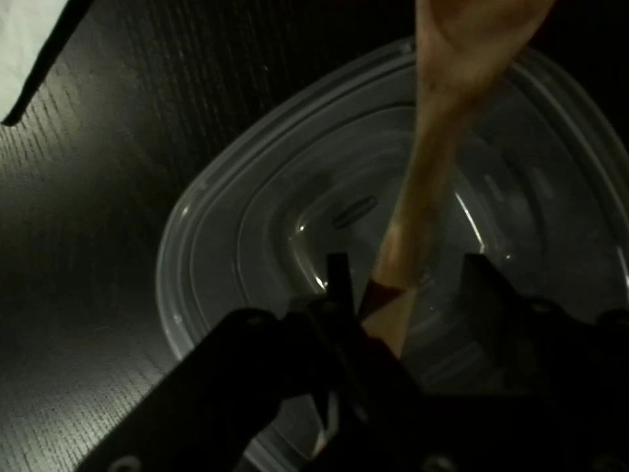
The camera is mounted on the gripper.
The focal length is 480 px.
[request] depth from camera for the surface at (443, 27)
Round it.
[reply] 15 cm
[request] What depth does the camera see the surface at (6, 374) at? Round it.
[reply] 26 cm
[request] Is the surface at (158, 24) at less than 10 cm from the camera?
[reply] no
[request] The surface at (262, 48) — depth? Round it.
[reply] 24 cm
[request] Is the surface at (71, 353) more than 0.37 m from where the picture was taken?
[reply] no
